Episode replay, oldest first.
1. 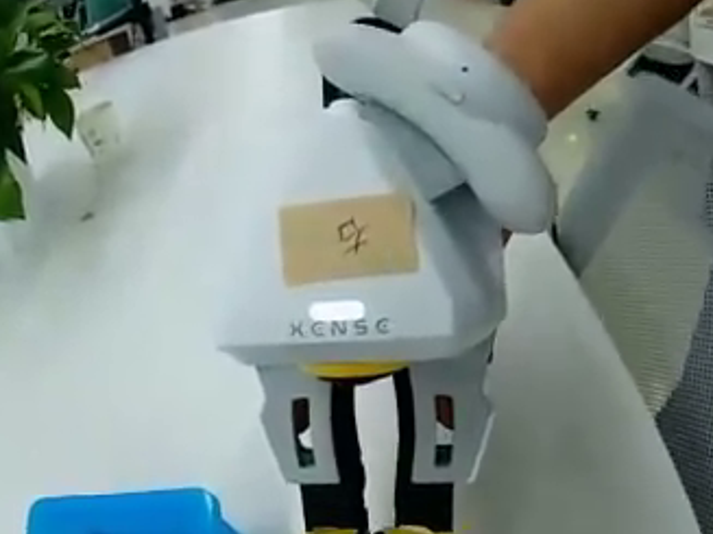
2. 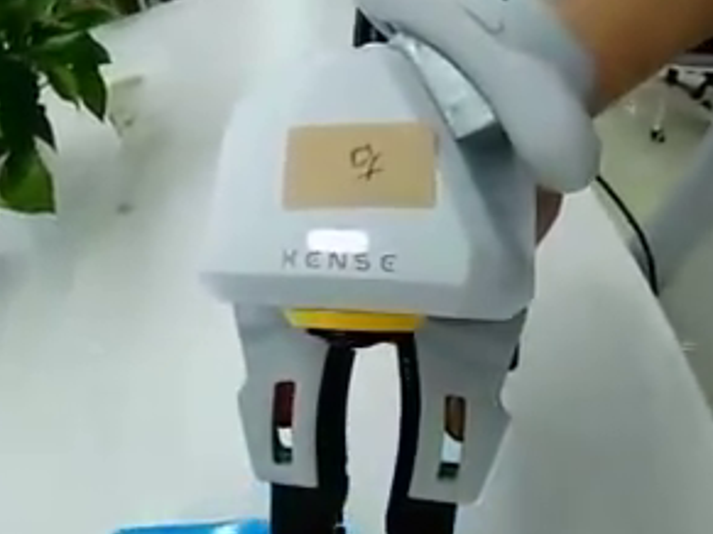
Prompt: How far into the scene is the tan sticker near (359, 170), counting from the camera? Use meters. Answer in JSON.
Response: {"result_m": 0.082}

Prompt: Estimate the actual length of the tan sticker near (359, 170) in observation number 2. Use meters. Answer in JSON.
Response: {"result_m": 0.025}

